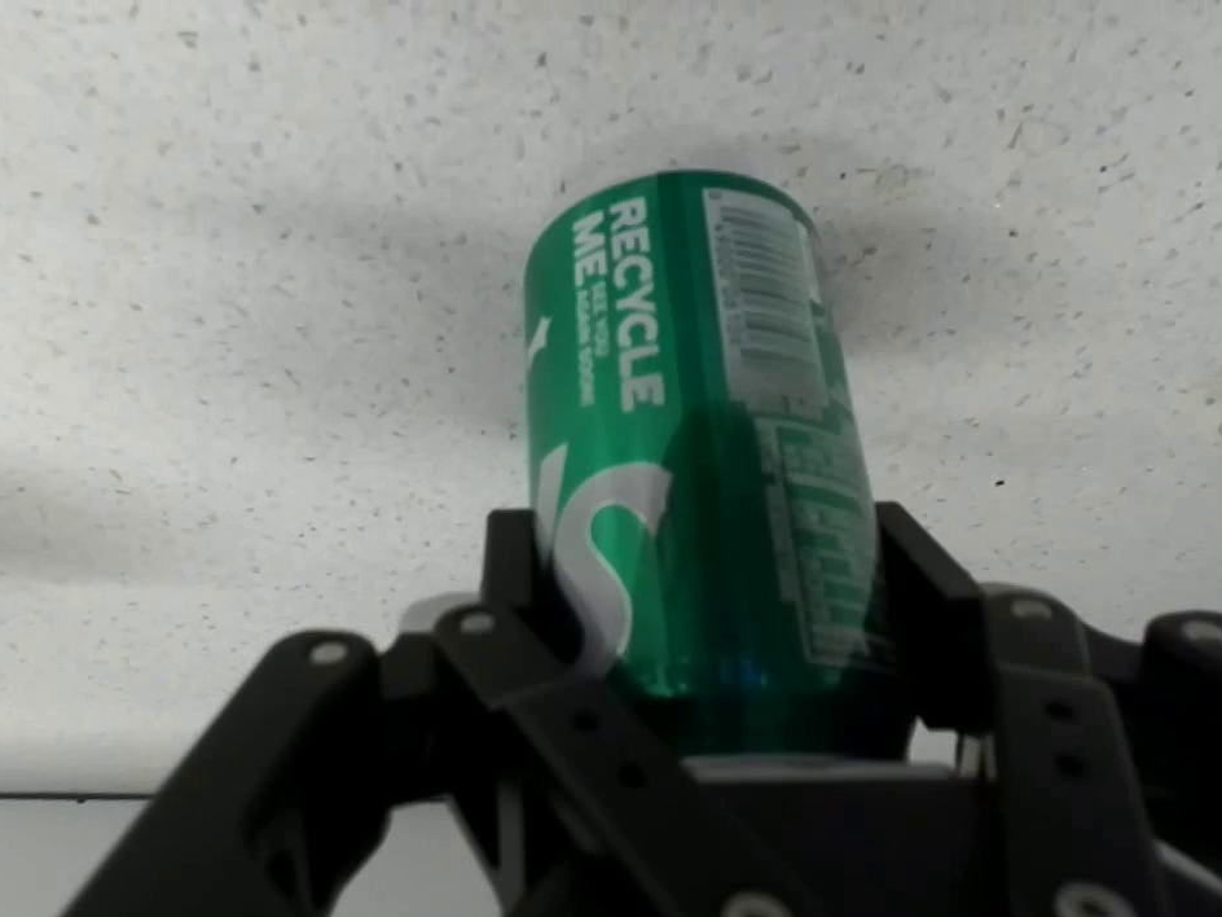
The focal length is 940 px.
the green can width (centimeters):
5.3
